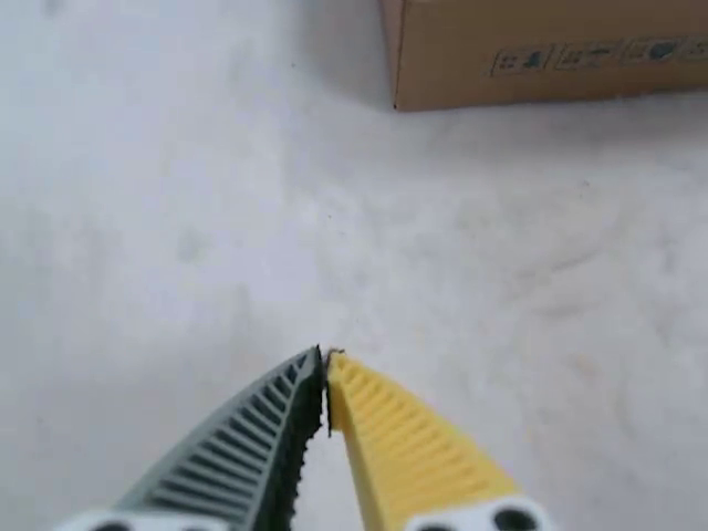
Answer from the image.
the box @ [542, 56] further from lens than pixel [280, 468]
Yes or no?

yes

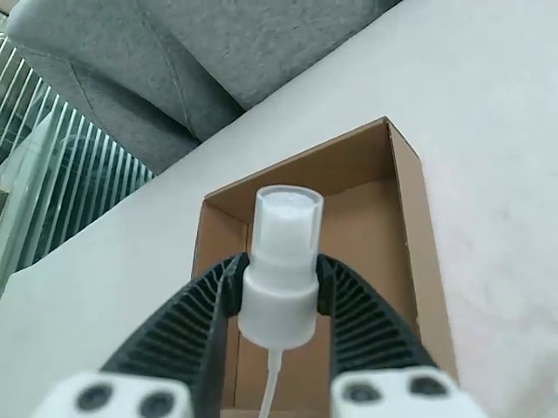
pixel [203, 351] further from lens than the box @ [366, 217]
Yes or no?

no

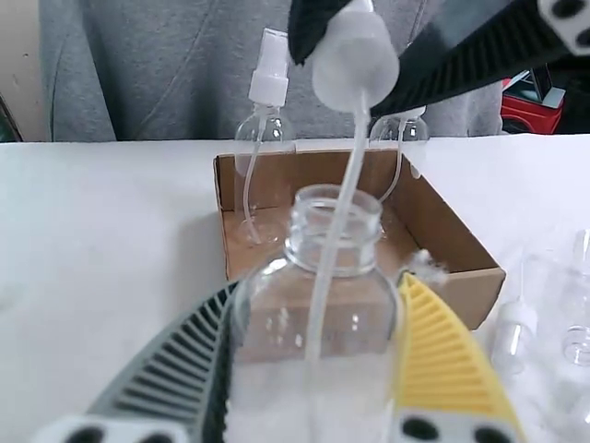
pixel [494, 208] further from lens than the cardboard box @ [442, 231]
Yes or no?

yes

